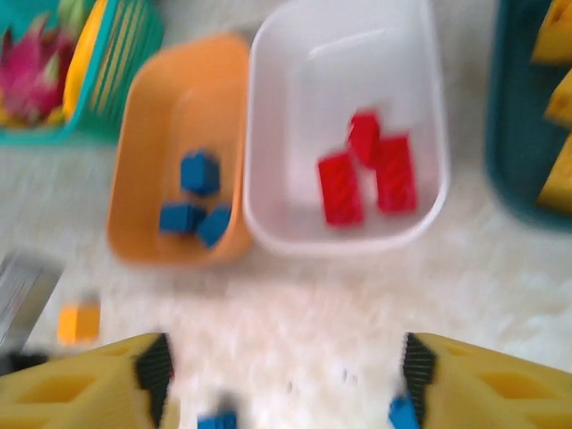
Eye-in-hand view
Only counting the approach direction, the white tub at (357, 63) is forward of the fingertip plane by 33 cm.
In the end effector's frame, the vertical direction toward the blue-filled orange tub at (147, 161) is down.
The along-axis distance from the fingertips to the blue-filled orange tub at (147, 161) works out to 34 cm.
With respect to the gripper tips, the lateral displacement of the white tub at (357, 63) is 8 cm to the right.
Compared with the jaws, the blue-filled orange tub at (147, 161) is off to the left.
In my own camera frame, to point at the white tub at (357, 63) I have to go up.
